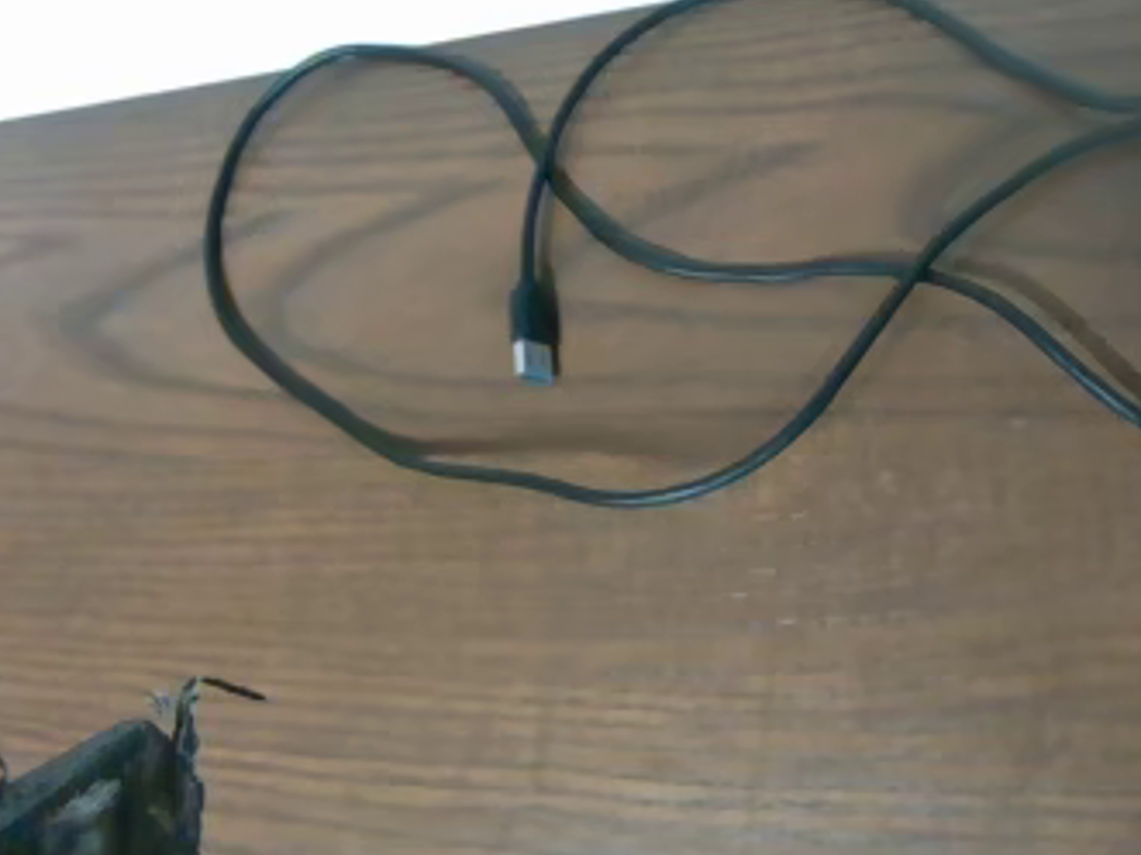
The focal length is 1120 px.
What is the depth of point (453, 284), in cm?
39.2
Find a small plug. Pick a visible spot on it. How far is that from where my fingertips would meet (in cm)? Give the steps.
Where the fingertips would meet: at (708, 819), depth ~ 9.5 cm
Small plug: at (532, 298), depth ~ 36.9 cm
Forward = object depth - fingertip depth = 36.9 - 9.5 = 27.4 cm
Right of the fingertips ~ -5.8 cm
Down from the fingertips ~ -7.1 cm
Distance = sqrt(forward**2 + right**2 + down**2) = sqrt(27.4**2 + (-5.8)**2 + (-7.1)**2) = 28.9 cm
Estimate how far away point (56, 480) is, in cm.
42.2
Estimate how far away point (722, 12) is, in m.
0.391
